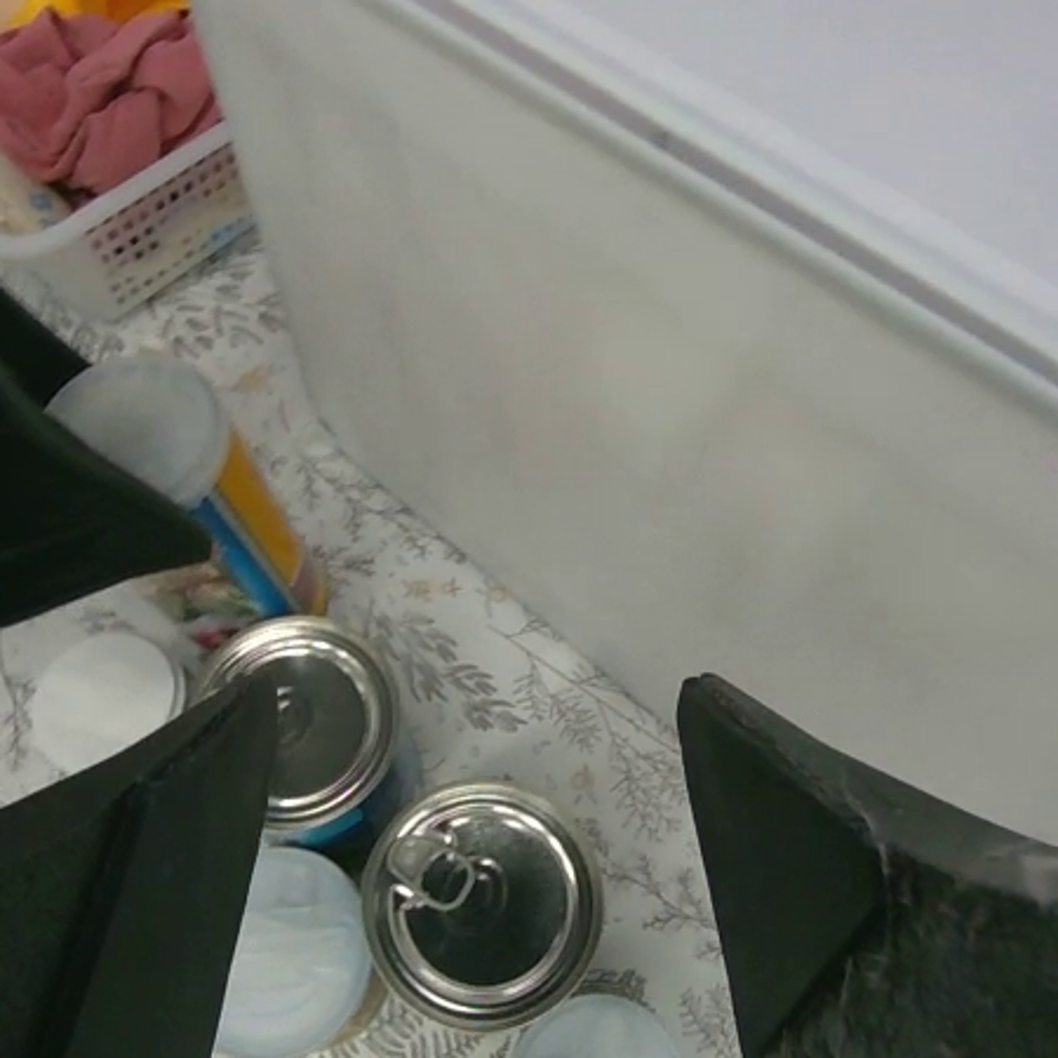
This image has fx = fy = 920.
width of the blue-labelled can located at column 480, row 878 in scene: 81 mm
estimated depth of the blue-labelled can located at column 480, row 878: 328 mm
